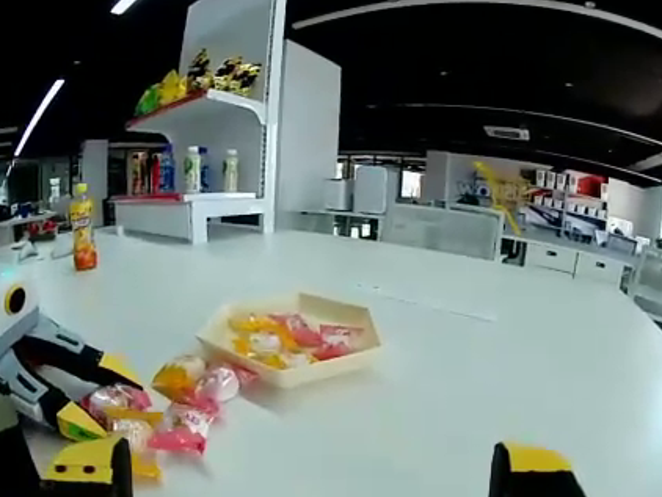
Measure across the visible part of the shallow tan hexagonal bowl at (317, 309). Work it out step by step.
Actual size ≈ 19.2 cm
Edges: (208, 353), (374, 327)
Size in pixels = √((374 − 208)² + (353 − 327)²) = 168 px
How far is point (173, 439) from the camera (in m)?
0.21
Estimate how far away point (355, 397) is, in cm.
30.1
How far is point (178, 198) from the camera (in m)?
1.01
